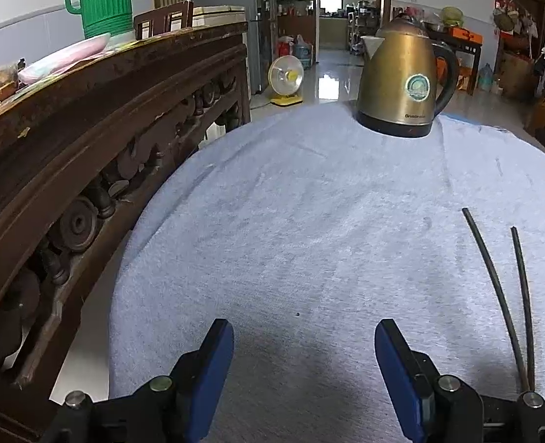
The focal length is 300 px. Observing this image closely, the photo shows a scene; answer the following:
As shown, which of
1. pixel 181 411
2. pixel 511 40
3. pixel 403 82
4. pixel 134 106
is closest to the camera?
pixel 181 411

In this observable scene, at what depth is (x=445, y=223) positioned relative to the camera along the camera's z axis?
323 millimetres

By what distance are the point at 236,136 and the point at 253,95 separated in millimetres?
2351

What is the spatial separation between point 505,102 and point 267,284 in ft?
14.921

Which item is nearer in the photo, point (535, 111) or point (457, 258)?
point (457, 258)

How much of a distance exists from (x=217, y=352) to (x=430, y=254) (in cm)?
26.8

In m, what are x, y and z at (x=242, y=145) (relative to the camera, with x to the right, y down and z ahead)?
(-0.053, -0.131, 0.507)

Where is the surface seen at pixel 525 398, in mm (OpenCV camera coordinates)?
(70, 48, 50)

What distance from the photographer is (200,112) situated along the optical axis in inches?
21.24

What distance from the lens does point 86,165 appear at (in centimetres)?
25.7

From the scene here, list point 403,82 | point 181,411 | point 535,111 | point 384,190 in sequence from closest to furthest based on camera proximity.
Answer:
point 181,411, point 384,190, point 403,82, point 535,111

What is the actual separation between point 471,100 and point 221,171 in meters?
3.690

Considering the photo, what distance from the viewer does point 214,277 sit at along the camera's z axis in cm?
28.7

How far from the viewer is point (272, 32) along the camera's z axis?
9.769ft

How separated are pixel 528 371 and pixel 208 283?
12.42 inches

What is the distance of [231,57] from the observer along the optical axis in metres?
0.645

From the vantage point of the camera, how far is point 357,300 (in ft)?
0.833

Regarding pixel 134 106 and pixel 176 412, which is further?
pixel 134 106

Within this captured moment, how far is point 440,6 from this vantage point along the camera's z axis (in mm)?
2971

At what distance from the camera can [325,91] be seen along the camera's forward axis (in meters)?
2.709

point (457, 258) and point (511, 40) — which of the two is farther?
point (511, 40)

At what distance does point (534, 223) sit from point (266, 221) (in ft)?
1.259

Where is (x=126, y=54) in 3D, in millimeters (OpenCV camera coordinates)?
(-171, -193, 279)
